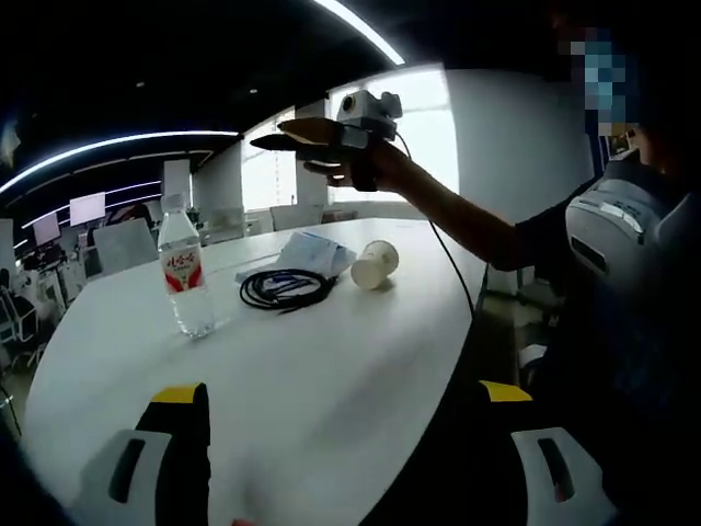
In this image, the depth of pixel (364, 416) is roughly 0.14 meters.
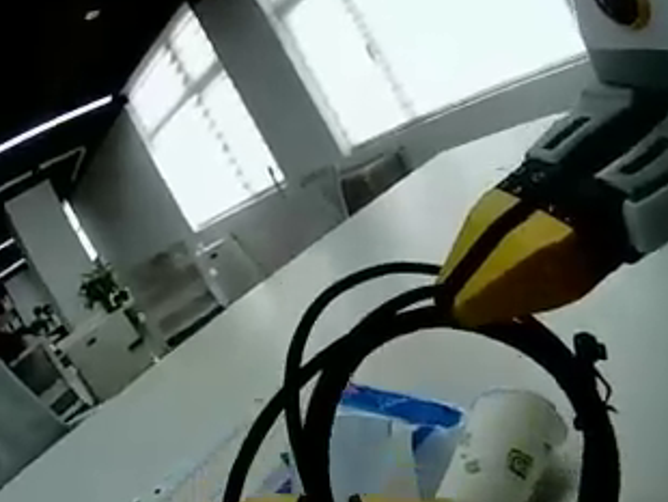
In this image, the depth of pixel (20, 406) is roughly 1.21 meters.
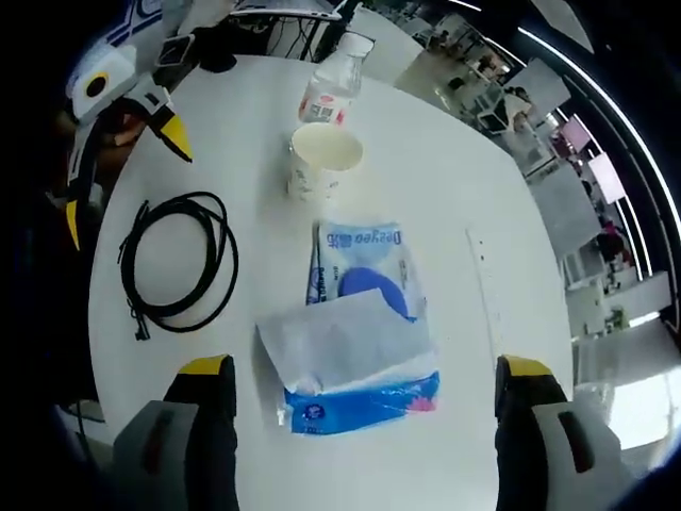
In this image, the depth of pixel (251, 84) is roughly 0.29 meters.
